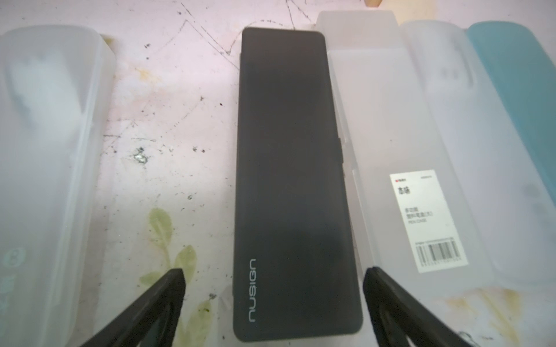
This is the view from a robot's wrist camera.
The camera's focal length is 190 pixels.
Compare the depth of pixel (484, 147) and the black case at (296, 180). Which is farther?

Pixel (484, 147) is further away.

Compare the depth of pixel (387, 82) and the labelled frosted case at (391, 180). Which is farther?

Pixel (387, 82) is further away.

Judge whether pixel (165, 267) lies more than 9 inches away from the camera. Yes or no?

No

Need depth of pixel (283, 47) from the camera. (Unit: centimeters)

Estimated at 15.4 centimeters.

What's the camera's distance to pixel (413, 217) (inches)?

It's roughly 4.8 inches from the lens.

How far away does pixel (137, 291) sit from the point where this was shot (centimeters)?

It's roughly 11.9 centimeters from the lens.

